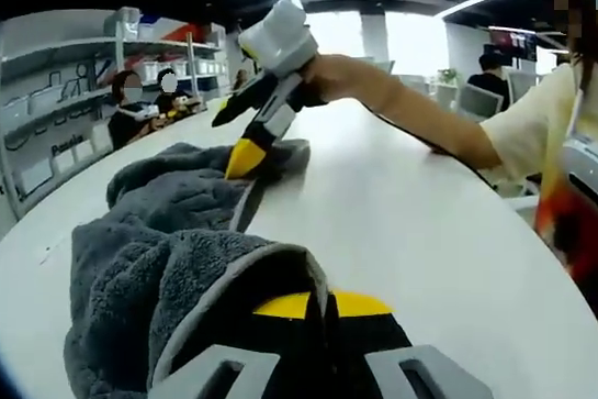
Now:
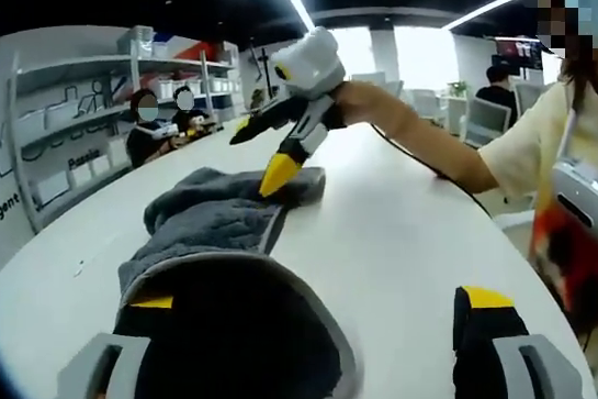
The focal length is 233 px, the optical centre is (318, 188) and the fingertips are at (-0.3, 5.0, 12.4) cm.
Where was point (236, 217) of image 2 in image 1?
[202, 188]
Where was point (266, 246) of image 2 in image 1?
[239, 223]
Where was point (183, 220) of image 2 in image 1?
[143, 192]
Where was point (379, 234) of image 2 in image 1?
[373, 211]
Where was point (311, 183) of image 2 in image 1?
[294, 151]
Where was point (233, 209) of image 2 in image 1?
[199, 180]
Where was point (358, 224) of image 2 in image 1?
[348, 199]
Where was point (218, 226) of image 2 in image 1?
[180, 200]
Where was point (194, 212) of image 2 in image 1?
[156, 184]
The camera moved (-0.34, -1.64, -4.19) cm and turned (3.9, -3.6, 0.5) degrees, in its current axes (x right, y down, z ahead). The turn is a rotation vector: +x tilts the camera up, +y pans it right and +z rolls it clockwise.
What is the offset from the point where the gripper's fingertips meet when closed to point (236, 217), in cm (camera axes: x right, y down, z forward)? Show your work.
In image 1: (202, 188)
Lens distortion: too large to triangulate
Depth by eye ≈ 23.8 cm
Right of the camera ≈ -8.9 cm
Down from the camera ≈ 3.0 cm
From the fingertips = (right, down, depth) − fingertips = (-8.9, 3.0, 23.8) − (-0.3, 5.0, 12.4) = (-8.6, -2.0, 11.4) cm
Would closing now pinch that exact spot? no
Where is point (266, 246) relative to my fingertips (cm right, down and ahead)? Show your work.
In image 1: (239, 223)
Lens distortion: too large to triangulate
Depth by eye ≈ 24.5 cm
Right of the camera ≈ -5.8 cm
Down from the camera ≈ 6.3 cm
From the fingertips = (right, down, depth) − fingertips = (-5.8, 6.3, 24.5) − (-0.3, 5.0, 12.4) = (-5.5, 1.3, 12.1) cm
Would closing now pinch that exact spot? no
